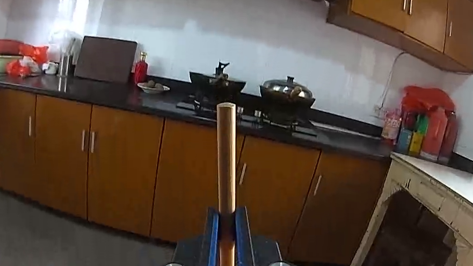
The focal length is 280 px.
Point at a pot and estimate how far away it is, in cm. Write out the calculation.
Position in the image: (287, 91)
Opposite edges: (261, 86), (312, 95)
Size in pixels = sqrt((312 - 261)^2 + (95 - 86)^2) = 52 px
Actual size ≈ 28.2 cm
Depth = focal length * actual size / size in pixels = 280 * 28.2 / 52 = 151.8 cm
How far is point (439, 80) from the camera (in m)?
1.742
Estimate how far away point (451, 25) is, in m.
1.287
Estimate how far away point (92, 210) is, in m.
1.399
